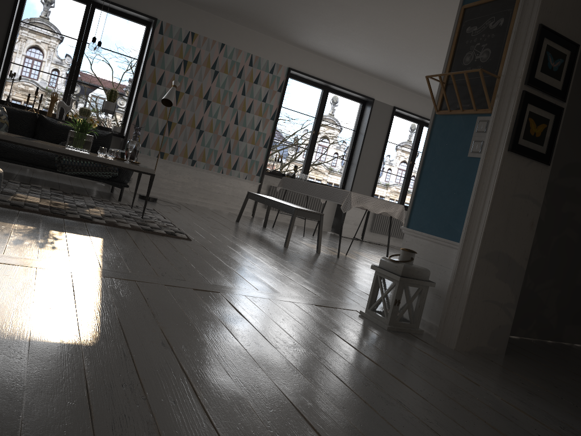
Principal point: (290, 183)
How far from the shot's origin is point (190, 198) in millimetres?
8066

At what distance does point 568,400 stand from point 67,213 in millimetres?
3662

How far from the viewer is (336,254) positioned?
620cm

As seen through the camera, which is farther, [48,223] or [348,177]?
[348,177]

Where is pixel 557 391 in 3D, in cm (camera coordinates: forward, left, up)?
(254, -135, -105)

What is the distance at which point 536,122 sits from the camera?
294 cm

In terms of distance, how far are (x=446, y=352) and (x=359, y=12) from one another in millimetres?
4691

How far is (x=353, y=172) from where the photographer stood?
9354 mm

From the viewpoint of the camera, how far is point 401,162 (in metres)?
48.1

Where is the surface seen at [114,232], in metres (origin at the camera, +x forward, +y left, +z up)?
(3.88, 1.36, -0.38)

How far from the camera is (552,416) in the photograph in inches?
84.2

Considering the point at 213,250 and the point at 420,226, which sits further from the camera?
the point at 213,250

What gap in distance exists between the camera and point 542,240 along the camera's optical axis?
3.74 m

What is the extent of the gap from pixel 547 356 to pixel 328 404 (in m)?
2.31

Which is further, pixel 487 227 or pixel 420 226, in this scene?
pixel 420 226

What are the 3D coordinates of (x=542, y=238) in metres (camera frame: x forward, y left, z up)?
(3.74, -1.88, -0.41)

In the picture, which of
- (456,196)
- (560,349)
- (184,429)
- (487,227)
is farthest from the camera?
(560,349)

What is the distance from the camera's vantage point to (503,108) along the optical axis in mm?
2932

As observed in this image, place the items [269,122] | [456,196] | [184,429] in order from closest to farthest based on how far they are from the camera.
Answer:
[184,429] < [456,196] < [269,122]

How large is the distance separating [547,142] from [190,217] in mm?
4314

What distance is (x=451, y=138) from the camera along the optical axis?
3304mm

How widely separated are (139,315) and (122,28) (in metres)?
37.8

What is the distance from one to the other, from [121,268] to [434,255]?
6.24 feet
